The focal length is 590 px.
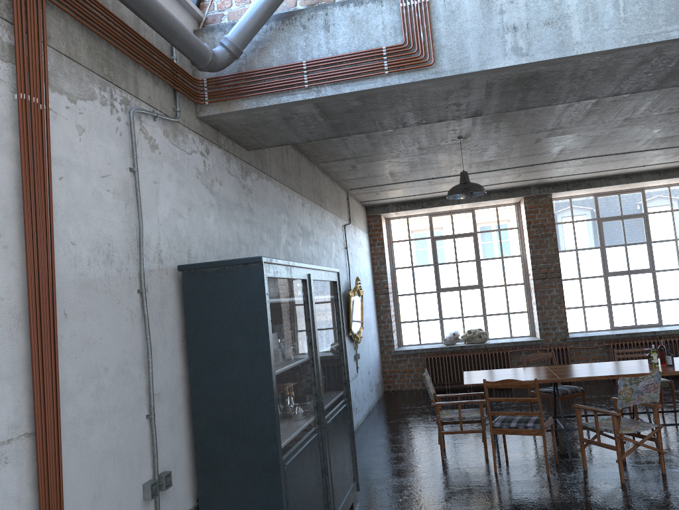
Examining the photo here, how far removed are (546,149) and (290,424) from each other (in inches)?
252

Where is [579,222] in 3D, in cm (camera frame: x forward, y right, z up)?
(1241, 506, 69)

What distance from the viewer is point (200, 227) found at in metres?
4.23

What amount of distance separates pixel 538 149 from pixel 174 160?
6246mm

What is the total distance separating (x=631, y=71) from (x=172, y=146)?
10.8 ft

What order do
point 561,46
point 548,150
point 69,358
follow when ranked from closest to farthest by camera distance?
point 69,358, point 561,46, point 548,150

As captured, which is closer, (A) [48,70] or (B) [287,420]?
(A) [48,70]

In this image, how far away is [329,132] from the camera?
5082 mm

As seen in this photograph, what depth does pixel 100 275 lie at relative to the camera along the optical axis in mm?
2988

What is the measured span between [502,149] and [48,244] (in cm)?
703

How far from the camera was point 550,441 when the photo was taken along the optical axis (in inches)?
286

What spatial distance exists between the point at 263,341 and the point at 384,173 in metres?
6.09

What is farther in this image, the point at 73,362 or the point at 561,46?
the point at 561,46

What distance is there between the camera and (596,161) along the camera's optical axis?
995cm

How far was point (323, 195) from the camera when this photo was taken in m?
8.48

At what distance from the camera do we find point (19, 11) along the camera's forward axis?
2546 millimetres

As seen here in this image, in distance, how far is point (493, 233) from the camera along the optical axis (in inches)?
503

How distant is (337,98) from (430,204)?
8180 millimetres

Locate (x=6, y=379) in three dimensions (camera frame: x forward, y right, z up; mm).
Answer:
(2308, -1308, -488)

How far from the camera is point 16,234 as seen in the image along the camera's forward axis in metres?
2.45

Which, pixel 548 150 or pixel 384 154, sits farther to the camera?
pixel 548 150

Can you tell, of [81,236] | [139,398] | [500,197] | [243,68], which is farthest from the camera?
[500,197]

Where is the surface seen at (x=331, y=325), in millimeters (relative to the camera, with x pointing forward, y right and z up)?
(5508, -71, -655)
